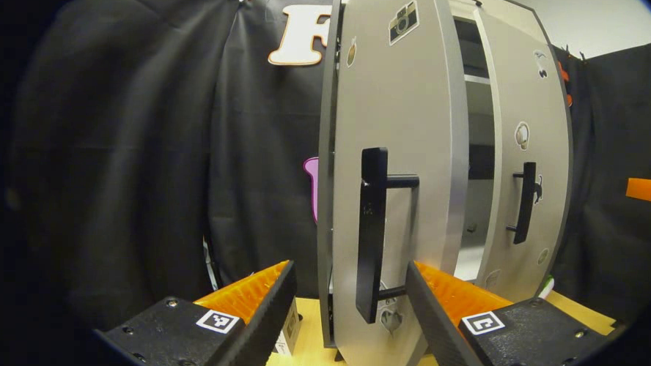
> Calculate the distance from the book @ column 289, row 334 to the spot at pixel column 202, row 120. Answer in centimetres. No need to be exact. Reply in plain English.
The real-world distance between the book @ column 289, row 334 and the spot at pixel column 202, row 120 is approximately 68 cm.
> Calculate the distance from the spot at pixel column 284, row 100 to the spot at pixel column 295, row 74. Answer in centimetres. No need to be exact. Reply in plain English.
The real-world distance between the spot at pixel column 284, row 100 and the spot at pixel column 295, row 74 is approximately 10 cm.
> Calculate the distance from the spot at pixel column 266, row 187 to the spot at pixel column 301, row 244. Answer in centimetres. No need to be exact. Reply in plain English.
The real-world distance between the spot at pixel column 266, row 187 and the spot at pixel column 301, row 244 is approximately 22 cm.
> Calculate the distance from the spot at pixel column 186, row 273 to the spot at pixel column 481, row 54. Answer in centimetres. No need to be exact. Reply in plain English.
The real-world distance between the spot at pixel column 186, row 273 and the spot at pixel column 481, row 54 is approximately 104 cm.
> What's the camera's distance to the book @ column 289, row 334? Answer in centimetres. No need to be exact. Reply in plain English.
The distance between the lens and the book @ column 289, row 334 is 49 cm.
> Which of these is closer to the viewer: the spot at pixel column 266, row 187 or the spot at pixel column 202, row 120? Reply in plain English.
Checking the spot at pixel column 266, row 187 against the spot at pixel column 202, row 120, the one with less depth is the spot at pixel column 202, row 120.
